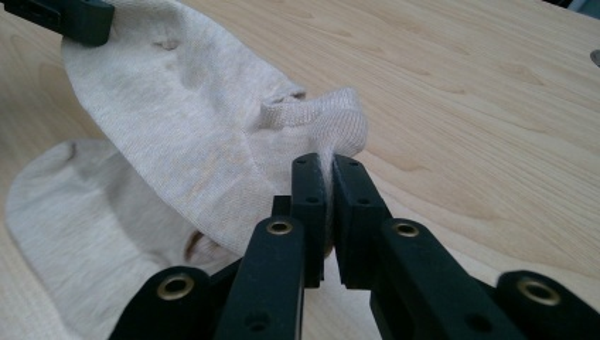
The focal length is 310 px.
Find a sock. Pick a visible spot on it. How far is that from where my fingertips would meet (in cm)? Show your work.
Where the fingertips would meet: pixel (323, 187), depth: about 11.2 cm
Sock: pixel (208, 121), depth: about 13.3 cm
Ahead = object depth - fingertip depth = 13.3 - 11.2 = 2.1 cm
Right of the fingertips: about -4.8 cm
Down from the fingertips: about -2.8 cm
Straight-line distance = sqrt(ahead^2 + right^2 + down^2) = sqrt(2.1^2 + (-4.8)^2 + (-2.8)^2) = 5.9 cm
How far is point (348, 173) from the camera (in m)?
0.090
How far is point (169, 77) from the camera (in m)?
0.153
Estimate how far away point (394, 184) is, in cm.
19.2
